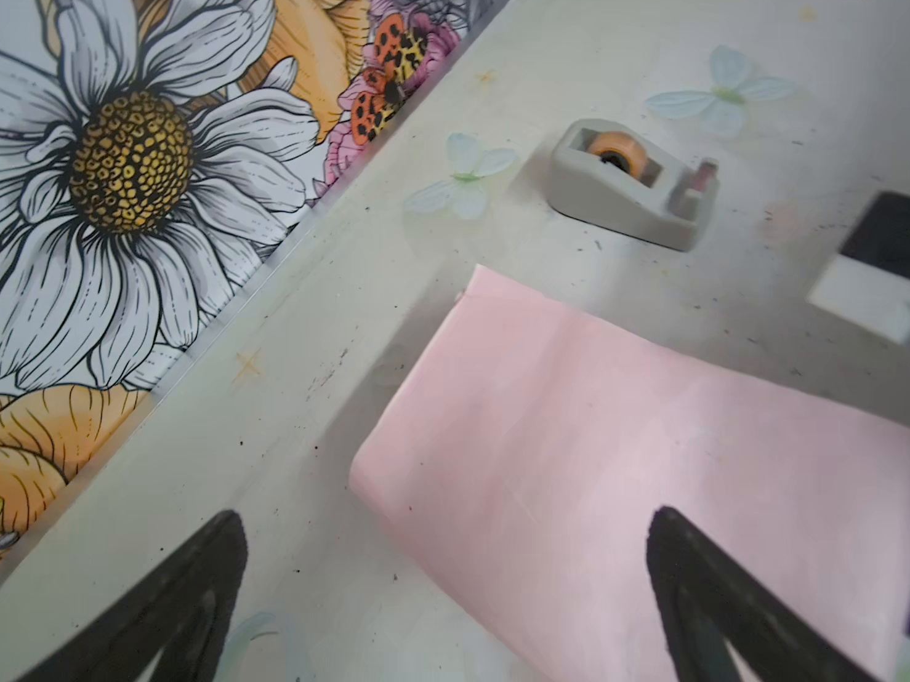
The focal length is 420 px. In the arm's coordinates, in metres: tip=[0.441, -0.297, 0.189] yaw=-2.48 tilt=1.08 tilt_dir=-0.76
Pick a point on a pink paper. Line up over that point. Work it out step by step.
Pink paper: at (551, 426)
Where the gripper would land: (506, 564)
Error right in the image: about 0.027 m
Error up in the image: about 0.050 m
Image right, in the arm's axes = (cos(yaw), sin(yaw)) = (cos(-2.48), sin(-2.48)) = (-0.789, -0.614)
Image up, in the arm's axes = (-sin(yaw), cos(yaw)) = (0.614, -0.789)
Move = error right * image right + error up * image up = 0.027 * (-0.789, -0.614) + 0.050 * (0.614, -0.789) = (0.009, -0.056) m
Target = tip + move = (0.441, -0.297) + (0.009, -0.056) = (0.450, -0.353) m
Length of the move = sqrt(0.009^2 + (-0.056)^2) = 0.057 m
Lined up to begin with (within 0.02 m)? 0.057 >= 0.02, so no
